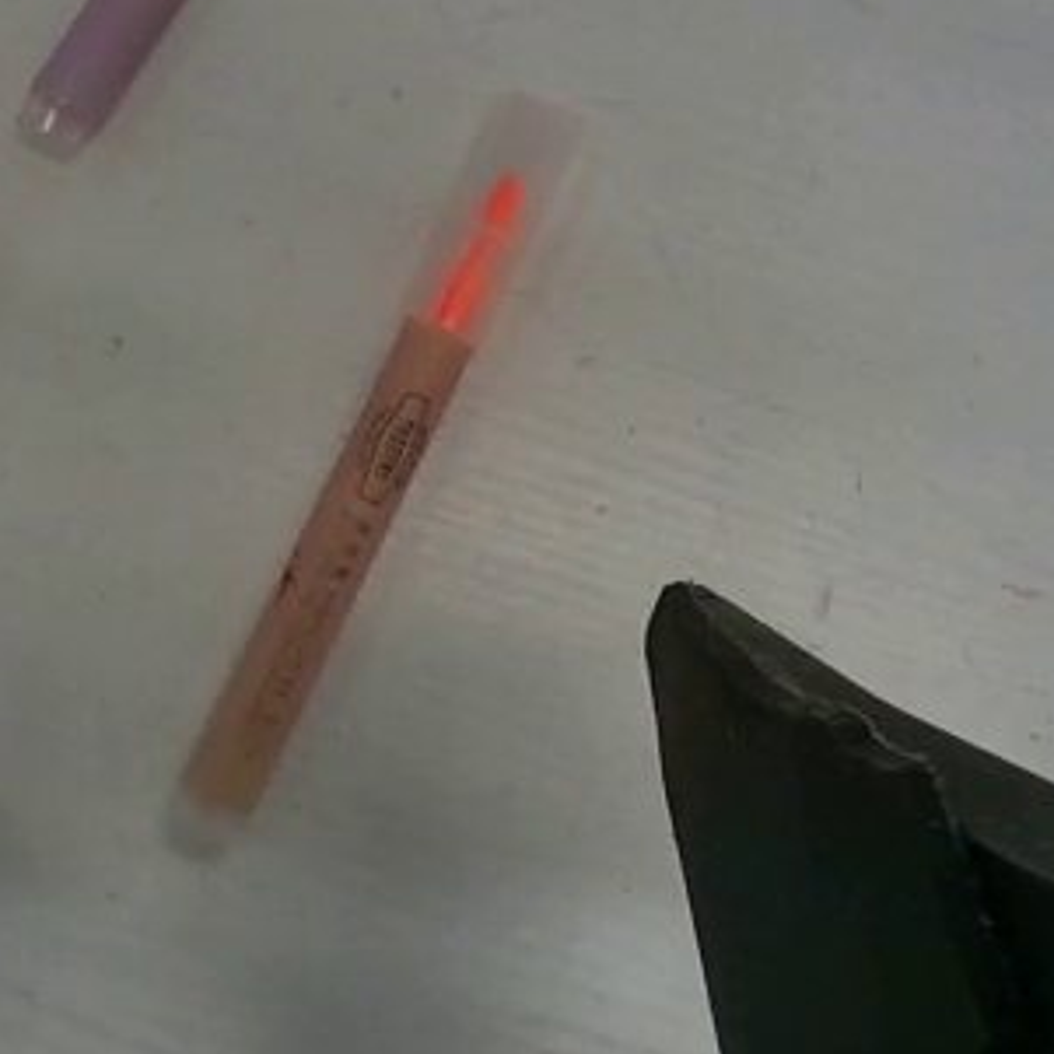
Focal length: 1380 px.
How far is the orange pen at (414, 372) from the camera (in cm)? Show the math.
Physical size ~ 12.6 cm
Endpoints: (186, 848), (544, 104)
Size in the image = sqrt((544 - 186)**2 + (848 - 104)**2) = 826 px
Depth = focal length * physical size / size in the image = 1380 * 12.6 / 826 = 21.1 cm
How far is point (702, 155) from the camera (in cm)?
21.3
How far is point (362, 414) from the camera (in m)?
0.201
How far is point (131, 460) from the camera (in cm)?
20.8
